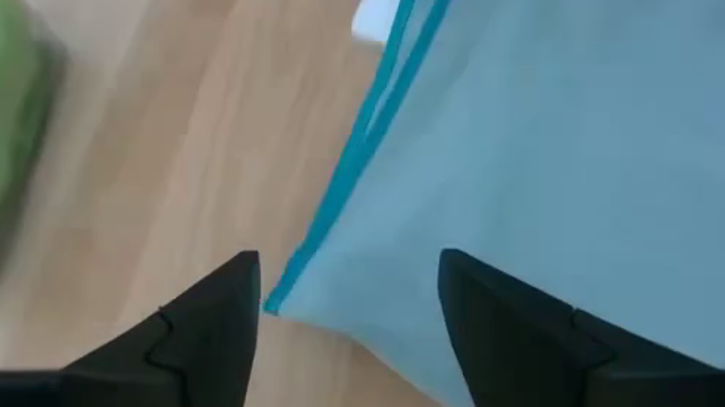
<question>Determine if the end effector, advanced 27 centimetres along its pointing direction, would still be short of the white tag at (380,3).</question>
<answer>No</answer>
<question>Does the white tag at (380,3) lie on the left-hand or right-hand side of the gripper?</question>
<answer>right</answer>
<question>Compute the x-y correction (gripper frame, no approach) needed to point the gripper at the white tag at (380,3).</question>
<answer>Right 2.1 centimetres / up 6.2 centimetres</answer>
